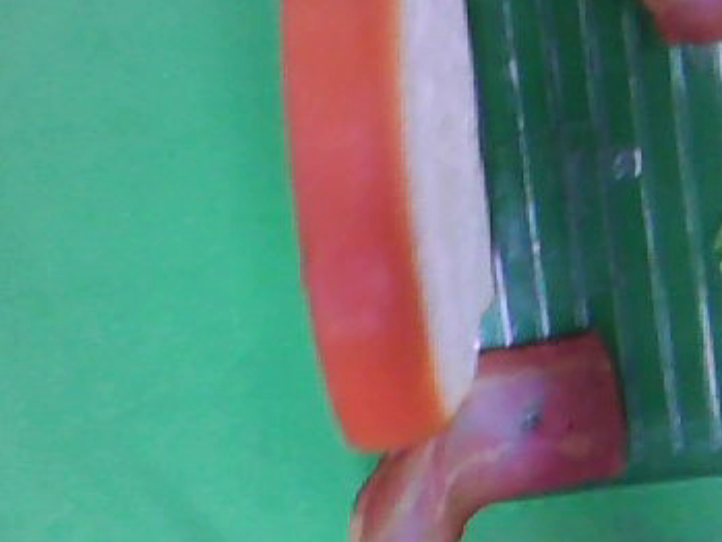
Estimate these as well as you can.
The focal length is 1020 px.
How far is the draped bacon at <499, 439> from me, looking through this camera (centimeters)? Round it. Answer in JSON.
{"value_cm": 30}

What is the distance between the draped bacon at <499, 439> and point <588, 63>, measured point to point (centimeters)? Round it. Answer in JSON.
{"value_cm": 11}

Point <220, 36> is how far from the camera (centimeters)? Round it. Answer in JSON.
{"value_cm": 29}

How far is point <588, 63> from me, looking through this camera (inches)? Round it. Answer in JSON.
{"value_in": 11}

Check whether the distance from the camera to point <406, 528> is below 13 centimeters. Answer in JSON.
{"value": false}

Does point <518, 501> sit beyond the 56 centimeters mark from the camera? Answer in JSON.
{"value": false}

